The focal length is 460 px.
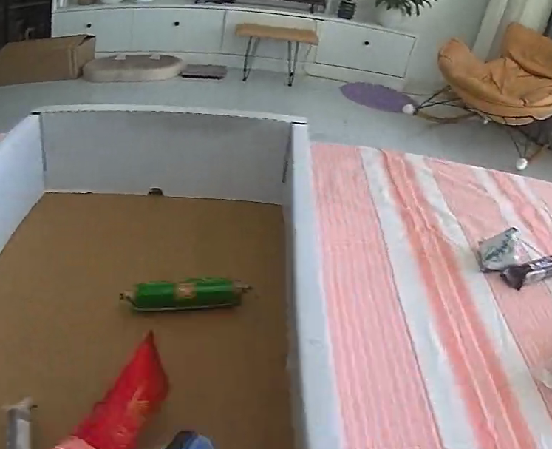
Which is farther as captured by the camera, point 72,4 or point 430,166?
point 72,4

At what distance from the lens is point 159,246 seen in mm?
427

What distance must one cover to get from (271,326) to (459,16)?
2.99 metres

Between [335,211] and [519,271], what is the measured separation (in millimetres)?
218

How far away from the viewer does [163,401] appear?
0.29m

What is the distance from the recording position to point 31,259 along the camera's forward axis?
39.5cm

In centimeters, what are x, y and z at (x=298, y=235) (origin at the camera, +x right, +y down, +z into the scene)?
(1.5, 0.7, 29.8)

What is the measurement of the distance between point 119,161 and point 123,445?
331 millimetres

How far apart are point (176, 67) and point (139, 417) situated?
2564mm

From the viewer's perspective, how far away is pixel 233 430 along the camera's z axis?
10.92 inches

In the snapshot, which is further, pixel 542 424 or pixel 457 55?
pixel 457 55

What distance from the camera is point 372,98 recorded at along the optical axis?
255.9 cm

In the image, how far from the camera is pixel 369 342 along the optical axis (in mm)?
356

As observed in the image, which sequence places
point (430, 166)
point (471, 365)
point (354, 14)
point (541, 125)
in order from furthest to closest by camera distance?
1. point (354, 14)
2. point (541, 125)
3. point (430, 166)
4. point (471, 365)

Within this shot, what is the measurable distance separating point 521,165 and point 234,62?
70.10 inches

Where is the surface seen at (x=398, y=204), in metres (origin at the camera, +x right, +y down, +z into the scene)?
(0.149, -0.026, 0.547)

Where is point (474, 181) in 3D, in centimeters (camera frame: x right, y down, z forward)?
(29.3, -7.1, 63.8)

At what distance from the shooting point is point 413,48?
8.875 feet

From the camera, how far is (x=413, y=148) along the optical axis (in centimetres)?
204.8

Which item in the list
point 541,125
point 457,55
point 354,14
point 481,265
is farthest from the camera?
point 354,14

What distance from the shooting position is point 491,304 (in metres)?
0.41

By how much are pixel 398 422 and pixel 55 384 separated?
0.25 meters

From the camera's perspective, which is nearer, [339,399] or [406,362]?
[339,399]
